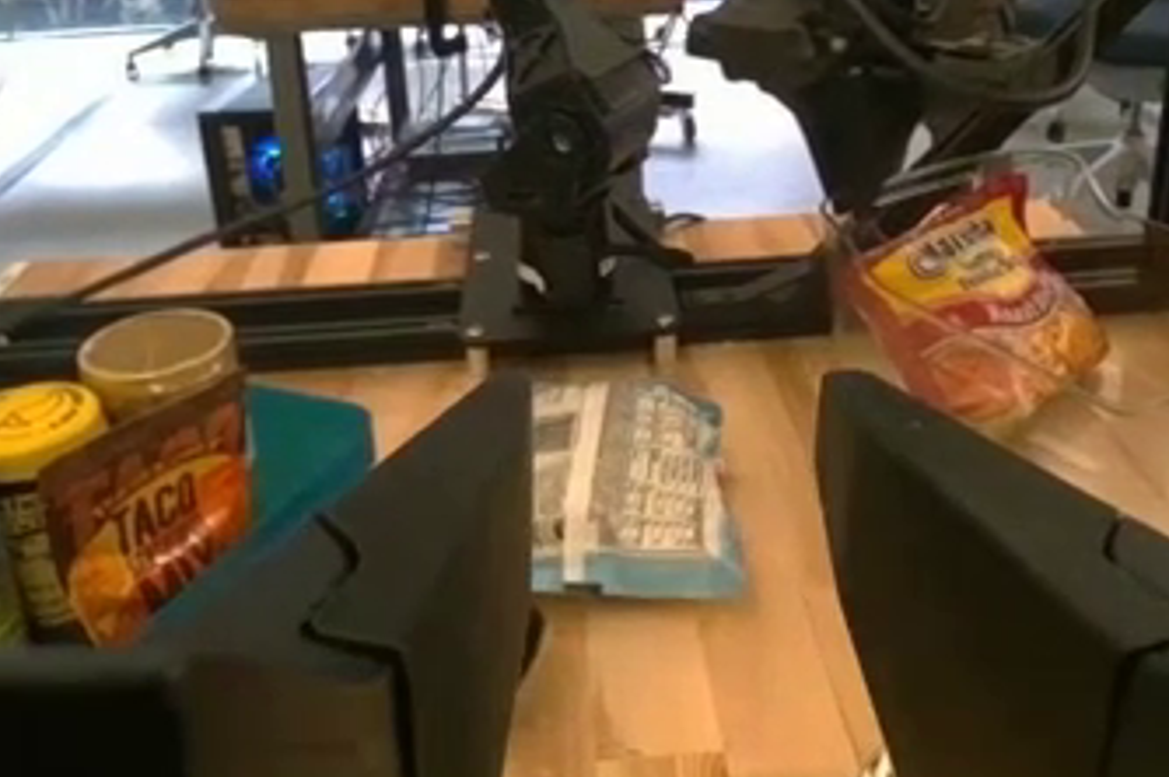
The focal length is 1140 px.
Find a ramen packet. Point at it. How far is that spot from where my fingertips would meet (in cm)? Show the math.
Where the fingertips would meet: at (693, 429), depth ≈ 11.0 cm
Ramen packet: at (988, 330), depth ≈ 51.7 cm
Ahead = object depth - fingertip depth = 51.7 - 11.0 = 40.7 cm
Right of the fingertips ≈ 17.3 cm
Down from the fingertips ≈ 2.6 cm
Total distance = sqrt(ahead^2 + right^2 + down^2) = sqrt(40.7^2 + 17.3^2 + 2.6^2) = 44.3 cm
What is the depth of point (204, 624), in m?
0.060
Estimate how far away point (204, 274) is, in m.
0.771
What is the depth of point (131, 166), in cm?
358.0
